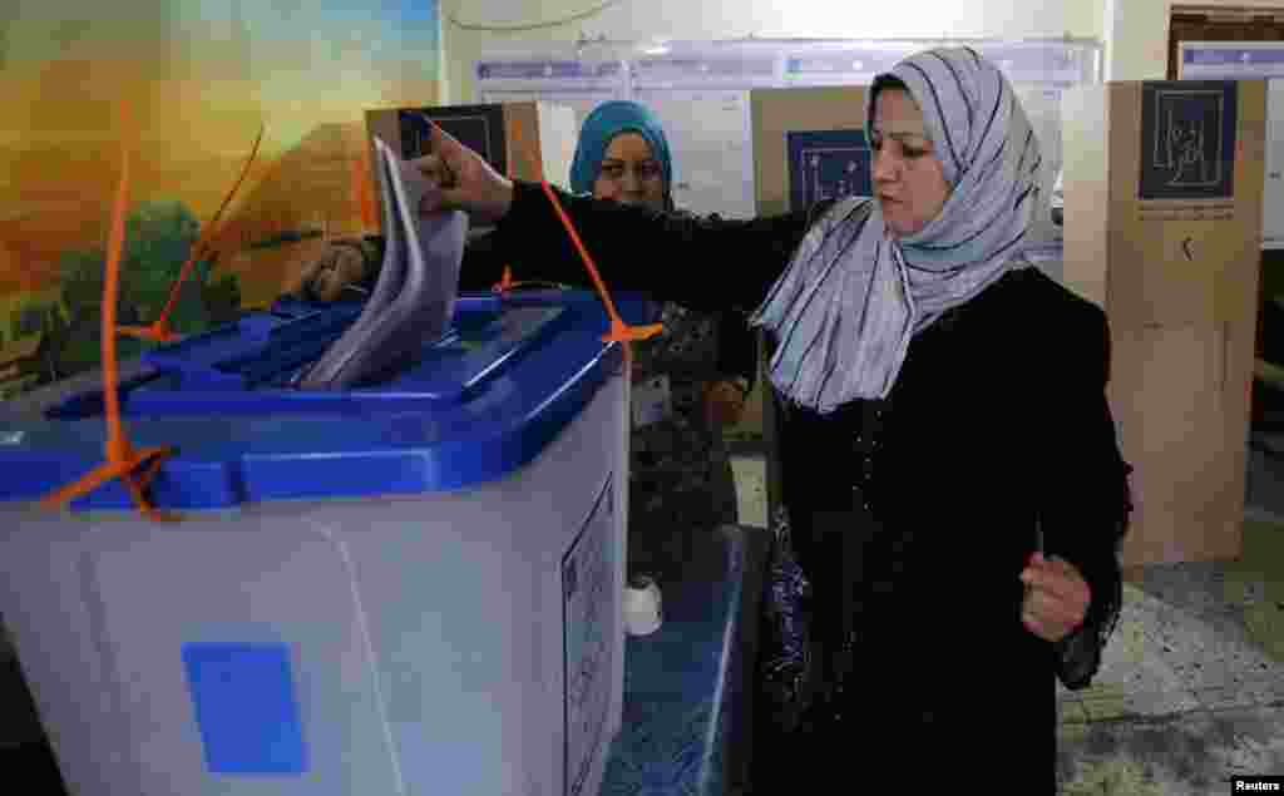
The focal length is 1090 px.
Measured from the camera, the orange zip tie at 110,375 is 0.91 meters away.
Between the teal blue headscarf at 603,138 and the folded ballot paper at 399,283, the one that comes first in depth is the folded ballot paper.
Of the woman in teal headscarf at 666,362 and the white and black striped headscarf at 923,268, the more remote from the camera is the woman in teal headscarf.
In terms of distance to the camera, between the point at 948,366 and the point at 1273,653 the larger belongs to the point at 1273,653.
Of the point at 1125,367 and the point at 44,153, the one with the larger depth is the point at 1125,367.
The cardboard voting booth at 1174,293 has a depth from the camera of 3.33 meters.
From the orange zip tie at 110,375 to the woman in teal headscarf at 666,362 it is 1.38 meters.
